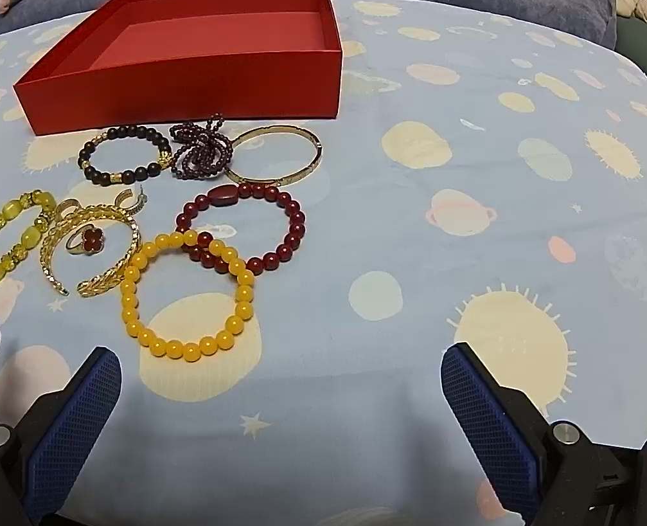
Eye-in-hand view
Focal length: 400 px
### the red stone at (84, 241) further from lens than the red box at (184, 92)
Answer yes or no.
No

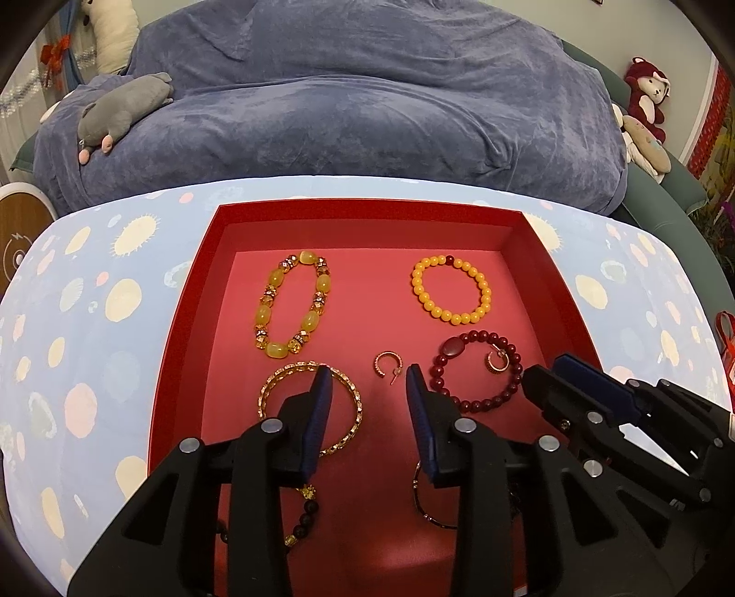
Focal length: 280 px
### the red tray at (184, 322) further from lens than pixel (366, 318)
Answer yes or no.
No

